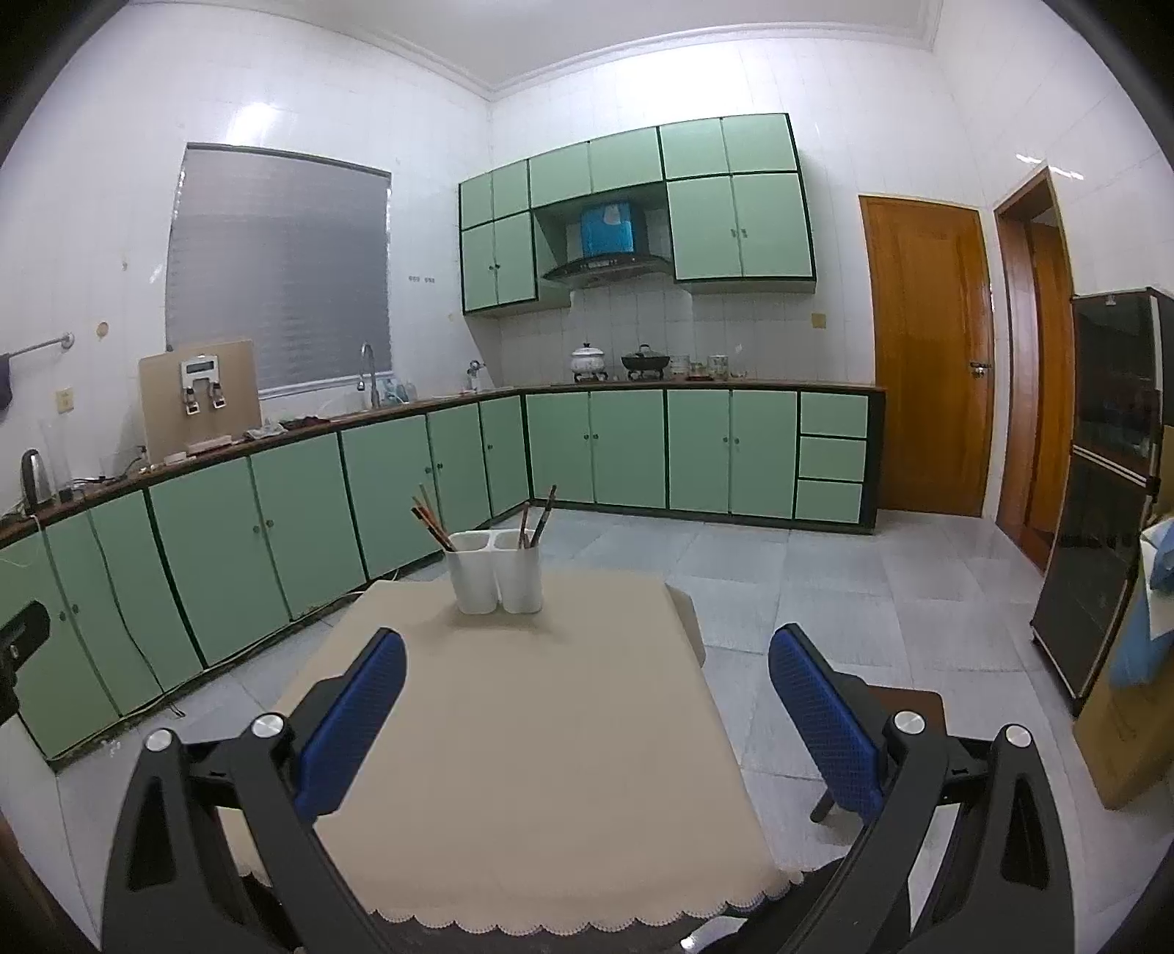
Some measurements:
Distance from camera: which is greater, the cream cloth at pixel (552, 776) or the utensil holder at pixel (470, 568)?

The utensil holder.

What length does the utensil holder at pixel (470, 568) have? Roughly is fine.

About 14 centimetres.

